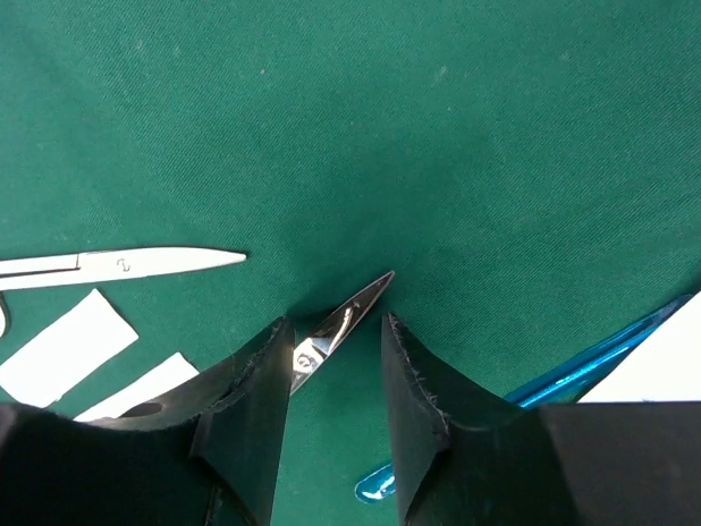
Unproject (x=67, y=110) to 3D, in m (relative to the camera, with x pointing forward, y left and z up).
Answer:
(0.138, 0.087, 0.047)

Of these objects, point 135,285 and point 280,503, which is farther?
point 280,503

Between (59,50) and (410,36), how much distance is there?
0.102m

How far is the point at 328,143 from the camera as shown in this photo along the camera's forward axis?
0.131 metres

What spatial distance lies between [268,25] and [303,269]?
0.071 metres

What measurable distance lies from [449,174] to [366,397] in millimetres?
82

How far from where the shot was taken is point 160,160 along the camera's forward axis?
0.457 feet

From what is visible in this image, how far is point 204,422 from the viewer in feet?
0.220

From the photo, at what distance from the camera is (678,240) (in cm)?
12.4

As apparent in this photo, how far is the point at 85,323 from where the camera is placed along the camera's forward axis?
163mm

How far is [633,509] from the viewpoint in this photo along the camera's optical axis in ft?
0.095

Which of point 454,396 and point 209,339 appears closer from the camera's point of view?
point 454,396

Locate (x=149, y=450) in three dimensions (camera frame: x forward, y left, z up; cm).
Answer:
(4.7, 2.1, -2.0)

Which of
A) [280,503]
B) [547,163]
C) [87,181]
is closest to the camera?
[547,163]

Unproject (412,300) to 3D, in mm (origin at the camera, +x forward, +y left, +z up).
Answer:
(143, -20, -12)

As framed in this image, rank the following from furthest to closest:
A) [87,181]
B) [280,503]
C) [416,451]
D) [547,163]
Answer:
1. [280,503]
2. [87,181]
3. [547,163]
4. [416,451]

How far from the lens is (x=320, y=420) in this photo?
16.4 centimetres

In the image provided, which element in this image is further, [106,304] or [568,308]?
[106,304]

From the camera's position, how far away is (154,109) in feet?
0.441

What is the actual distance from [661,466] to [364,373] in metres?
0.128

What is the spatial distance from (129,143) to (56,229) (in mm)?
44

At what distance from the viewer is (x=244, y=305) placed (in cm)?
15.3

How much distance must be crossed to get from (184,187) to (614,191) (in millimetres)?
127
